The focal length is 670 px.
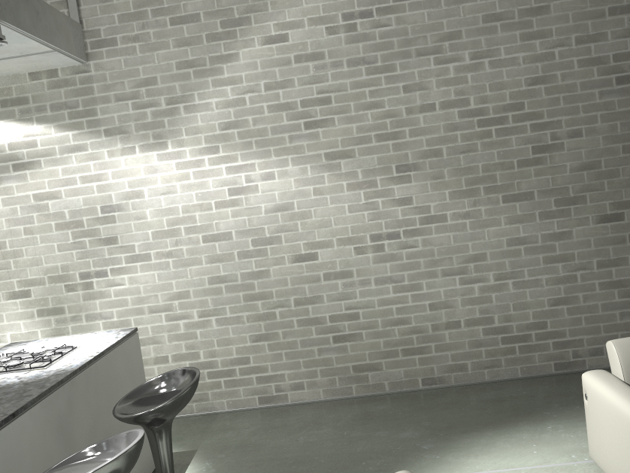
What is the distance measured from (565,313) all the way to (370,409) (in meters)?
1.75

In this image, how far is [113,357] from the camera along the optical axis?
398 cm

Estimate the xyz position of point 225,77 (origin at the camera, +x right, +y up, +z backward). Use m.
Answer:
(-0.71, 1.27, -5.34)

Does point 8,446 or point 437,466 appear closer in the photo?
point 8,446

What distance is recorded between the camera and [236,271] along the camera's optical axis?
5.45 meters

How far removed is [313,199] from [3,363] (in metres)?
2.61

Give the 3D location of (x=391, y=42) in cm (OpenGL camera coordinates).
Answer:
(60, 152, -527)

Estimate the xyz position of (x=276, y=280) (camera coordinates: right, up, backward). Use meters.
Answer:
(-0.32, -0.36, -5.45)

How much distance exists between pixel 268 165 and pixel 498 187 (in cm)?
183

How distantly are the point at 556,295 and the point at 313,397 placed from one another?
2.14 metres

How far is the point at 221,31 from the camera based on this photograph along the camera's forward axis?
5.32 m

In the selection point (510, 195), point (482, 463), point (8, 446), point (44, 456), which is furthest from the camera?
point (510, 195)

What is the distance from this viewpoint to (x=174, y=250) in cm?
546

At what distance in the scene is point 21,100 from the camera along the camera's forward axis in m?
5.42

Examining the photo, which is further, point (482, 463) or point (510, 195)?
point (510, 195)

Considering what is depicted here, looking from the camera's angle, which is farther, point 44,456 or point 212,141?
point 212,141

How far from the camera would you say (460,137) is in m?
5.31

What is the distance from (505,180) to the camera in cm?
532

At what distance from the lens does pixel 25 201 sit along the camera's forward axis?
548cm

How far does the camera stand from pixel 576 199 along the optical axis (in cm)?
531

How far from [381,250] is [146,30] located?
257 cm

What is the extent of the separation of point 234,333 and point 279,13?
2.59m

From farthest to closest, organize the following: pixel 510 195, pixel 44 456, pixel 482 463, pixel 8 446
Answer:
pixel 510 195
pixel 482 463
pixel 44 456
pixel 8 446
